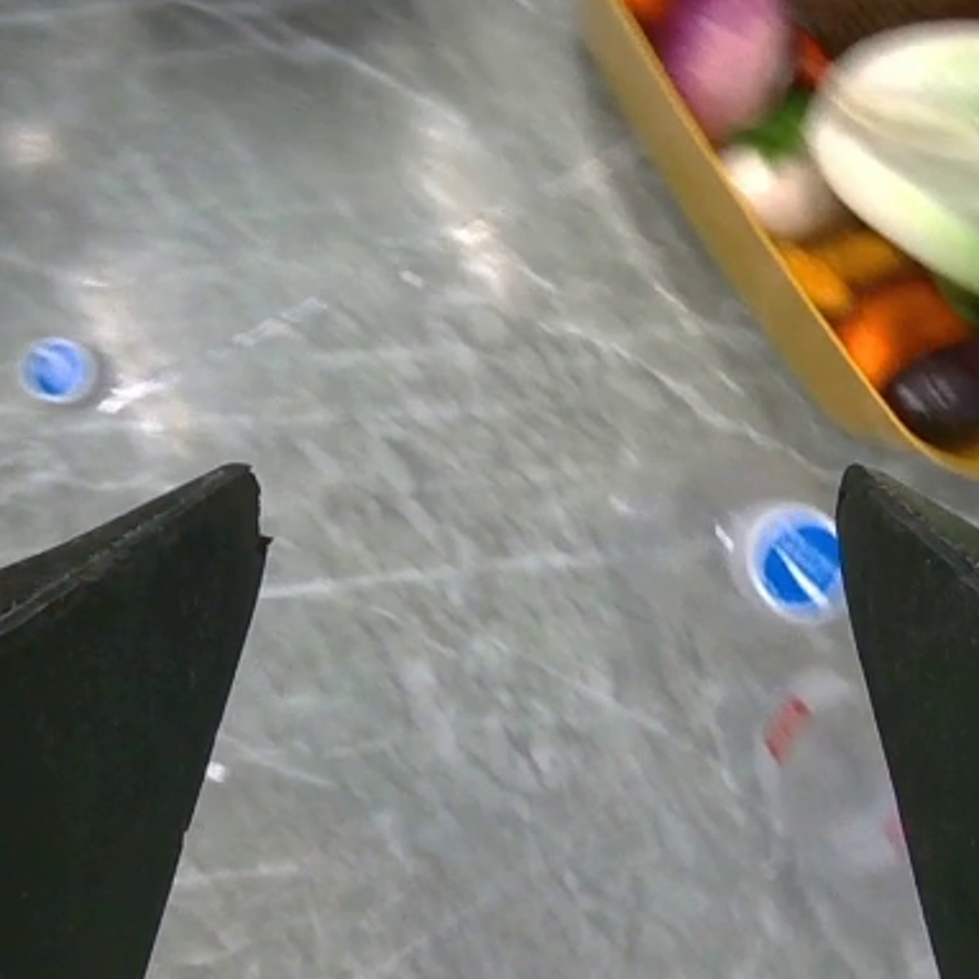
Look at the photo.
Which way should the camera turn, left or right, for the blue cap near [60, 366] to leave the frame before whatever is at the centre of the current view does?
right
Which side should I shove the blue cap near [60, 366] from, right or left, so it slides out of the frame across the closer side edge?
right
